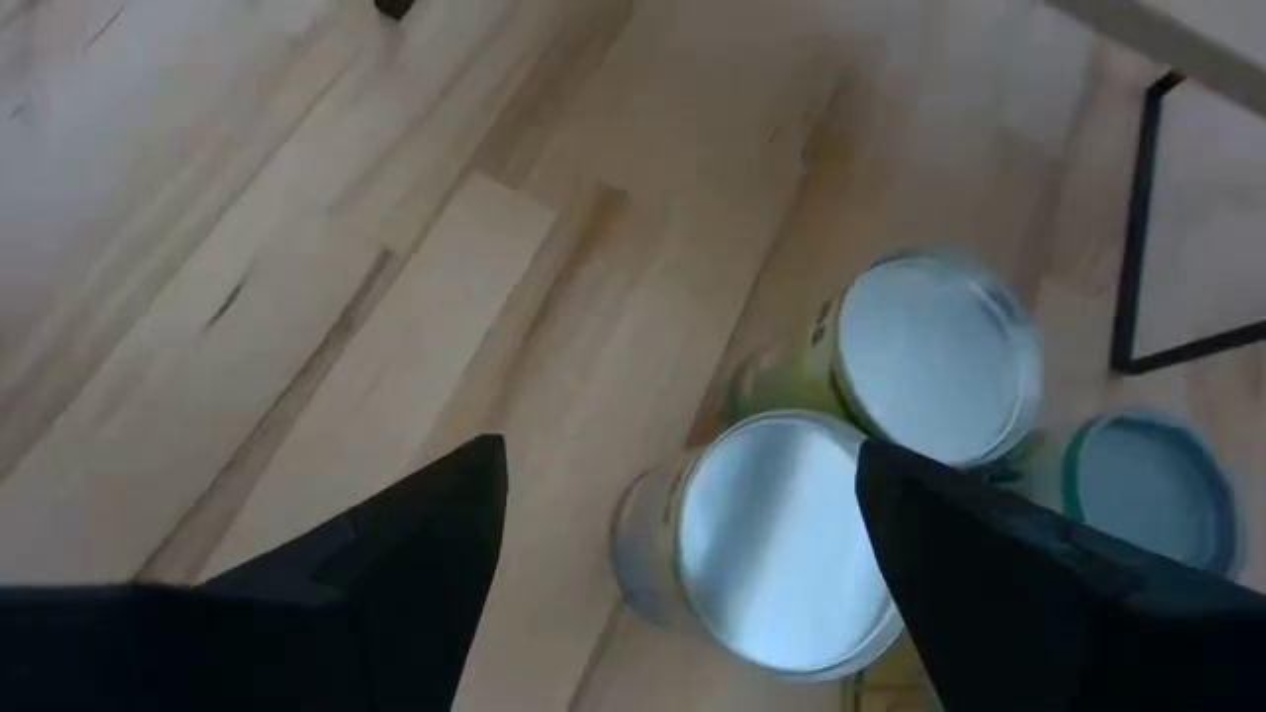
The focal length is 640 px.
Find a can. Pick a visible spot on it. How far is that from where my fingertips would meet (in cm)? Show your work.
Where the fingertips would meet: pixel (696, 474), depth ≈ 11.0 cm
Can: pixel (744, 564), depth ≈ 16.0 cm
Forward = object depth - fingertip depth = 16.0 - 11.0 = 5.0 cm
Right of the fingertips ≈ 1.7 cm
Down from the fingertips ≈ 3.2 cm
Straight-line distance = √(forward² + right² + down²) = √(5.0² + 1.7² + 3.2²) = 6.2 cm
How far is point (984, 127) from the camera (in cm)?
35.6
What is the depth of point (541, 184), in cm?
28.8
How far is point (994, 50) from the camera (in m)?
0.376
